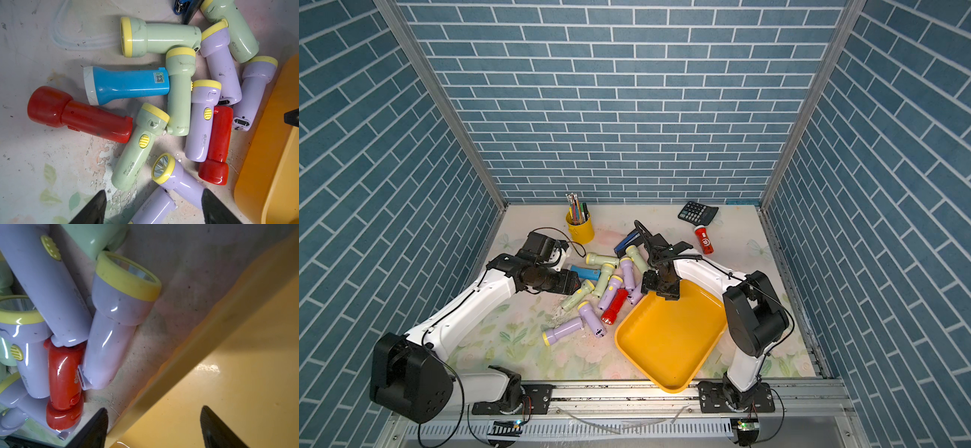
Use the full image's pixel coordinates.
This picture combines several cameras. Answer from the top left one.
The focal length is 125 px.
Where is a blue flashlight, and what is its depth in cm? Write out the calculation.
Position in the image: (126, 85)
Opposite edges: (85, 86), (169, 82)
Apparent size = √((169 - 85)² + (86 - 82)²) = 84 px
Real size ≈ 11.3 cm
Distance from the camera = focal length · real size / apparent size = 125 · 11.3 / 84 = 16.8 cm
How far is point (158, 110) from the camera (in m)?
0.173
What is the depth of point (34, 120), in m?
0.154
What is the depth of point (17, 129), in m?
0.177
